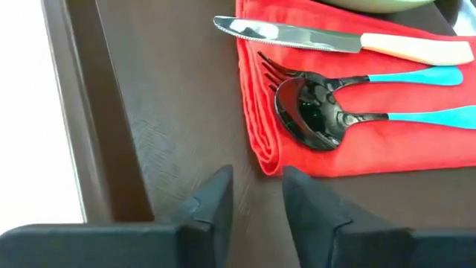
> Does hugging the left side of the frame give more or less clearance from the spoon near (x=312, y=118) than hugging the right side?
1. less
2. more
2
> If the robot was trying to centre the knife near (x=335, y=41), did its aim overshoot to the left?
1. yes
2. no
1
> I want to add a text label beside the knife near (x=335, y=41) on its side facing the gripper. Should it go to the left or right of the knife near (x=335, y=41)?
1. left
2. right
1
> Which side of the frame, right or left, would you cut away to lose the spoon near (x=312, y=118) while keeping the fork near (x=387, y=77)?
1. left
2. right
1
> Would pulling the fork near (x=387, y=77) to the right bring it closer to the centre of the photo?
1. yes
2. no
2
